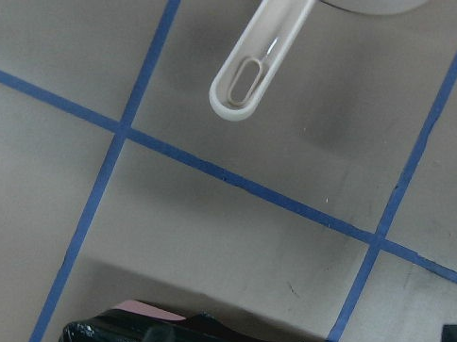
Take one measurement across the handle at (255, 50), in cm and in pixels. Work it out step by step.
True size ≈ 3.2 cm
Endpoints: (238, 41), (279, 64)
Size in pixels = sqrt((279 - 238)^2 + (64 - 41)^2) = 47 px
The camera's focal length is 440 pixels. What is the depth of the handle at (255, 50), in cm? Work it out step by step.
Distance = focal length * true size / size in pixels = 440 * 3.2 / 47 = 30.0 cm
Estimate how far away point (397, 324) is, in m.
0.401
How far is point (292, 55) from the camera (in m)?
0.375
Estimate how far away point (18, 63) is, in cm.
36.5
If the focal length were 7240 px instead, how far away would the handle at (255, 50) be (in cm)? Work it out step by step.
Distance = focal length * true size / size in pixels = 7240 * 3.2 / 47 = 492.9 cm
